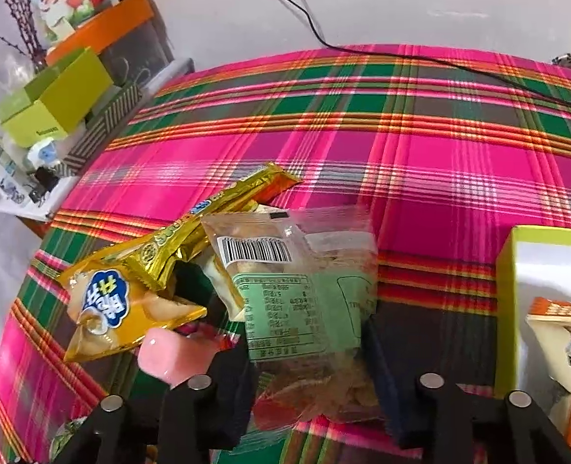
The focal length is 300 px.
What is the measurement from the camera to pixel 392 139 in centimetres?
22.0

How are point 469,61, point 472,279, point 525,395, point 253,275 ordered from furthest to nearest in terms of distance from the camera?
point 469,61 > point 472,279 > point 253,275 > point 525,395

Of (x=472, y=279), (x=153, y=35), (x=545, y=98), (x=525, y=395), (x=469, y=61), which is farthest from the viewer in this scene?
(x=153, y=35)

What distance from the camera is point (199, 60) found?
2.111 feet

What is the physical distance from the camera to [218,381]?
8.0cm

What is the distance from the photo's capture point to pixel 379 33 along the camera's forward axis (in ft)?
1.505

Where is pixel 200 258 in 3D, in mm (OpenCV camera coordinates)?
(-49, 15, 170)

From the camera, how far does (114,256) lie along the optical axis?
177mm

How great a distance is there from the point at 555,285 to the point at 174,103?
19.26 inches

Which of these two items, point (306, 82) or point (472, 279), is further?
point (306, 82)

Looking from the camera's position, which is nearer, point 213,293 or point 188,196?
point 213,293

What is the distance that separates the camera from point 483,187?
0.169 m

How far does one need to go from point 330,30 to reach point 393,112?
0.382 m

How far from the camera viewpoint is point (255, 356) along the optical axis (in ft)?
0.322

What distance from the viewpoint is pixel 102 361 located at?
0.599 feet

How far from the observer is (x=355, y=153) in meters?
0.222

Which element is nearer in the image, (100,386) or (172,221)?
(100,386)

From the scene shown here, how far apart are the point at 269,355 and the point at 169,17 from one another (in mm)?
766

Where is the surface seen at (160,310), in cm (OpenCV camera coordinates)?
(-6.7, 4.1, 14.8)

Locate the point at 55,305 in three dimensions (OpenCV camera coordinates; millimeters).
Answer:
(-240, 71, 239)

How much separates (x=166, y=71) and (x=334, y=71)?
19.08 inches

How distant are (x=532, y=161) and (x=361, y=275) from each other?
177 millimetres

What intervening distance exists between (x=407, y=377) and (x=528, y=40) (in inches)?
23.80
